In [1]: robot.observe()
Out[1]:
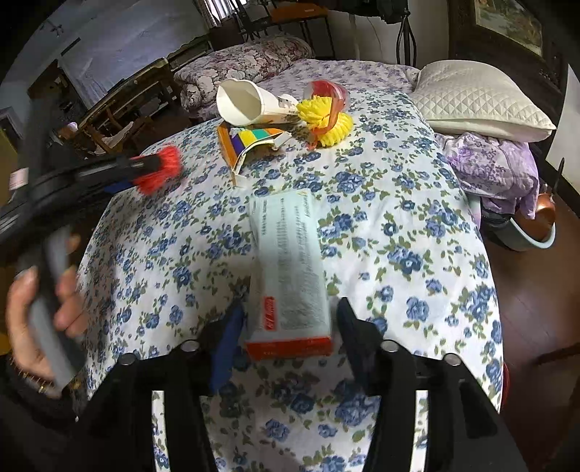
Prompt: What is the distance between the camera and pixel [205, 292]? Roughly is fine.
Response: 15 centimeters

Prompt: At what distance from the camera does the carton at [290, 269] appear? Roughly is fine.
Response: 13 centimeters

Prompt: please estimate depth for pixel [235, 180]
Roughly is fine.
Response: 20 centimeters

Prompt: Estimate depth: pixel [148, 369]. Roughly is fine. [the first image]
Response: 6 centimeters

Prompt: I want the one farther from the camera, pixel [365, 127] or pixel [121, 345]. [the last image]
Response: pixel [365, 127]

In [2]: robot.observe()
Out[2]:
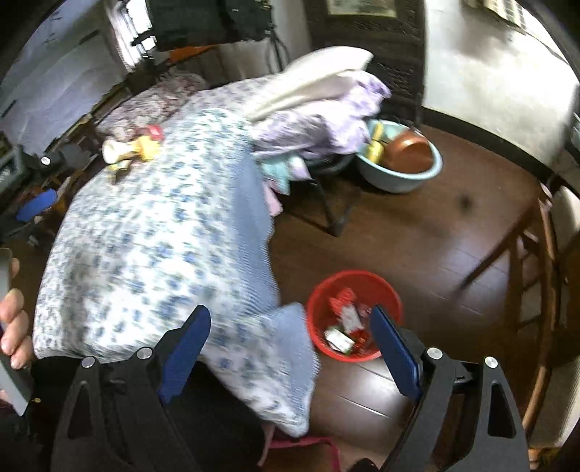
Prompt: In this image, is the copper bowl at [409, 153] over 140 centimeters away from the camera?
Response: no

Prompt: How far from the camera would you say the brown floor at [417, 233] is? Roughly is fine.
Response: 72 centimeters

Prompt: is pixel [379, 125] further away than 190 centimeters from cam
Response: no

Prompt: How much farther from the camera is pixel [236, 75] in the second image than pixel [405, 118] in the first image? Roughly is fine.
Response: 117 centimeters

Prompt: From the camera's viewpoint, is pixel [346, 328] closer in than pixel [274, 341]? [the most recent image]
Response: no

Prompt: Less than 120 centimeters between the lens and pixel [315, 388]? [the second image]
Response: yes

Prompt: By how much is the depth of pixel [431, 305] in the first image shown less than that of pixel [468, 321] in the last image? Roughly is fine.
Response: 40 centimeters

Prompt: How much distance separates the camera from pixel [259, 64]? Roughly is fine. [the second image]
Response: 119 centimeters

